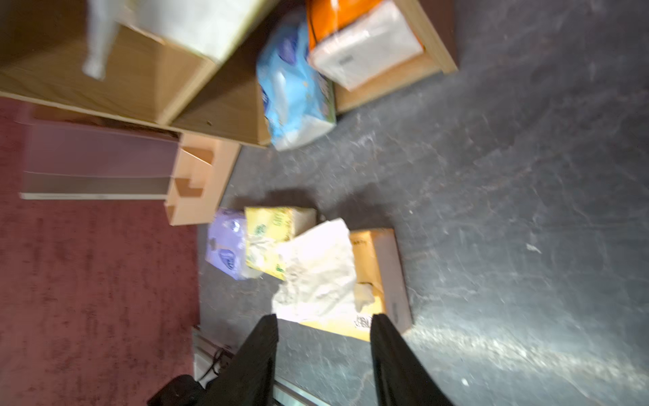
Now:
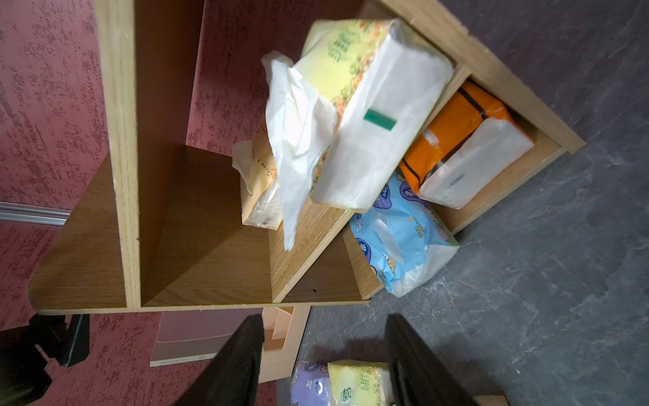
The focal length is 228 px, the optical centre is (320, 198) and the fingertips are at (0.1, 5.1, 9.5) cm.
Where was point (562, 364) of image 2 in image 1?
[447, 205]
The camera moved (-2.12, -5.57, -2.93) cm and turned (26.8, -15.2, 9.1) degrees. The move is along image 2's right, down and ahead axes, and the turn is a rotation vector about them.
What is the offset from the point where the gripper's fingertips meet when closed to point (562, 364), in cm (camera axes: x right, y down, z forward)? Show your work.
In image 1: (447, 205)
Lens distortion: small, but non-square pixels can throw off triangulation
Estimated depth ~ 18.7 cm
Right of the camera ~ 20.0 cm
Down from the camera ~ 12.8 cm
Offset = (right, down, depth) - fingertips = (20.0, 12.8, 18.7) - (0.1, 5.1, 9.5) = (19.9, 7.7, 9.2) cm
Would closing now pinch that exact spot? no
